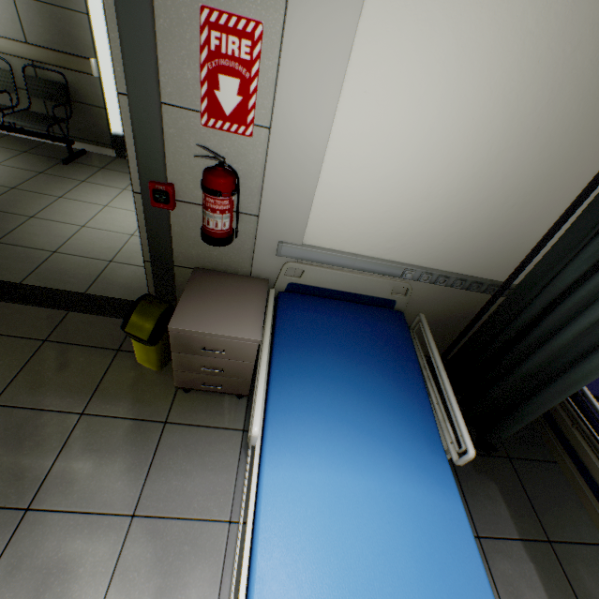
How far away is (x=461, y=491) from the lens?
6.59ft

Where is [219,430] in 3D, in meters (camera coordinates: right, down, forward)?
(-0.52, 0.86, 1.97)

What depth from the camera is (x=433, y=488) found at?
142 cm

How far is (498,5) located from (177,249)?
1.99 meters

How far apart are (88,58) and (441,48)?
458 cm

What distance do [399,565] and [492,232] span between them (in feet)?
6.02

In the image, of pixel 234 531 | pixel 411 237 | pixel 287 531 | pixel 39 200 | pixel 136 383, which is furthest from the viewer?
pixel 39 200

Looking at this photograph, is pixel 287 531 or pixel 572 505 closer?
pixel 287 531

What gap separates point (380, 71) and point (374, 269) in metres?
1.08

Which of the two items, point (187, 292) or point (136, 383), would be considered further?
point (136, 383)

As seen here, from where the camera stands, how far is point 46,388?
1.93 metres

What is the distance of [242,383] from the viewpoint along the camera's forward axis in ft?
6.57

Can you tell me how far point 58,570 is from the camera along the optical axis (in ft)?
4.47

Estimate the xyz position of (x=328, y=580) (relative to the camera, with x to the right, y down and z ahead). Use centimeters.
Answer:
(11, 103, 110)

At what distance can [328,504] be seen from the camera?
128 centimetres

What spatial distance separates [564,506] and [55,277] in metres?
4.33

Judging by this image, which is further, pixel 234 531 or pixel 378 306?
pixel 378 306

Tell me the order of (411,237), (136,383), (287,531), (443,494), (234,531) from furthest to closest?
(136,383) → (411,237) → (234,531) → (443,494) → (287,531)

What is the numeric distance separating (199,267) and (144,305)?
419 millimetres

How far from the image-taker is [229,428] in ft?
6.52

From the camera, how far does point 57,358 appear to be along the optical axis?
2088 millimetres

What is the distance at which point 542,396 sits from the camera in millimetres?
1698

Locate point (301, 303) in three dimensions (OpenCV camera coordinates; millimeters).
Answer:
(13, 27, 2078)
